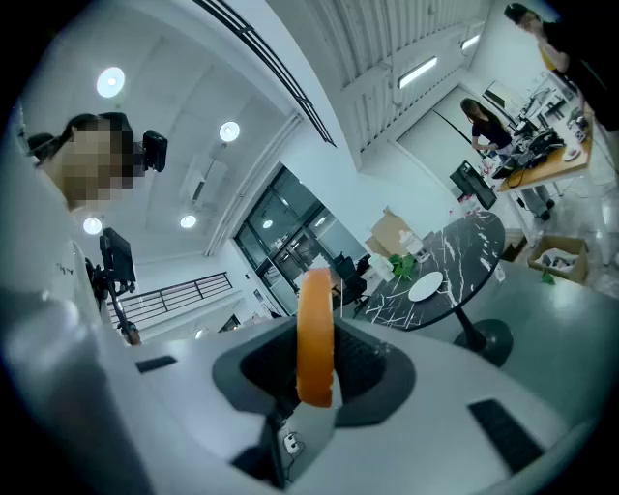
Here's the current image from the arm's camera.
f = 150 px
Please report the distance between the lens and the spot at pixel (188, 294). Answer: In this image, the depth of the spot at pixel (188, 294) is roughly 12.4 ft.
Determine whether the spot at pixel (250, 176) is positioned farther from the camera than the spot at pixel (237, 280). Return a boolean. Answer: false
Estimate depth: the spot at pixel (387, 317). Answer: The spot at pixel (387, 317) lies at roughly 1.7 ft from the camera.
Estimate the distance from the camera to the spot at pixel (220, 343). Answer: The distance from the camera to the spot at pixel (220, 343) is 0.2 ft.
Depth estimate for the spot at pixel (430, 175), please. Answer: The spot at pixel (430, 175) lies at roughly 8.6 ft from the camera.
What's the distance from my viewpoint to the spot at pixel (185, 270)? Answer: In this image, the depth of the spot at pixel (185, 270) is roughly 13.7 ft.
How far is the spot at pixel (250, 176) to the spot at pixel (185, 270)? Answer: The Euclidean distance from the spot at pixel (250, 176) to the spot at pixel (185, 270) measures 13.0 ft.
